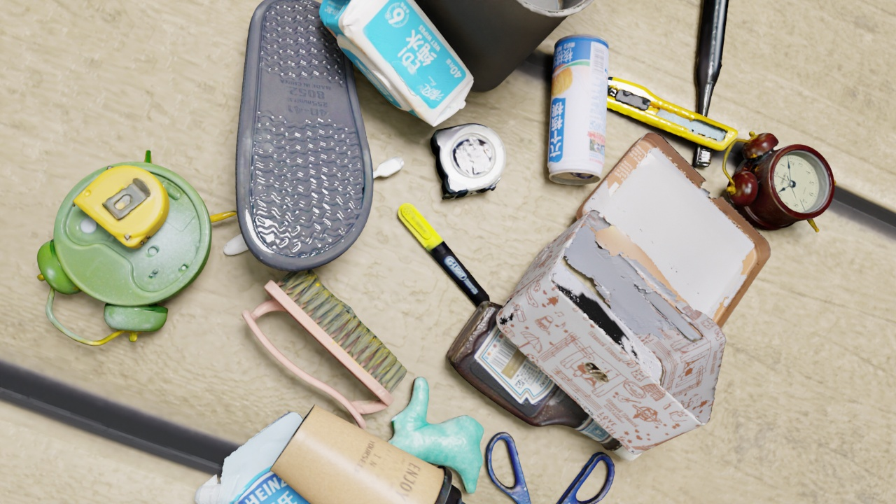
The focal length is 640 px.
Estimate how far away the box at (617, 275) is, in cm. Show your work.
Edge pixels: (738, 214), (564, 391)
True span across the line of sight ≈ 22.9 cm
Span in pixels = √((738 - 564)² + (391 - 214)²) = 248 px
Depth = focal length × true span / span in pixels = 640 × 22.9 / 248 = 59.1 cm
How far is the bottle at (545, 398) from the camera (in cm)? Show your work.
Edge pixels: (484, 301), (623, 457)
True span across the line of sight ≈ 19.0 cm
Span in pixels = √((623 - 484)² + (457 - 301)²) = 209 px
Depth = focal length × true span / span in pixels = 640 × 19.0 / 209 = 58.2 cm
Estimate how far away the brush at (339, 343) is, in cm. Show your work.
Edge pixels: (265, 285), (388, 405)
True span across the line of sight ≈ 14.7 cm
Span in pixels = √((388 - 265)² + (405 - 285)²) = 172 px
Depth = focal length × true span / span in pixels = 640 × 14.7 / 172 = 54.7 cm
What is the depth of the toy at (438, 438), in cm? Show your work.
Edge pixels: (391, 419), (479, 475)
True span across the line of sight ≈ 9.2 cm
Span in pixels = √((479 - 391)² + (475 - 419)²) = 104 px
Depth = focal length × true span / span in pixels = 640 × 9.2 / 104 = 56.6 cm
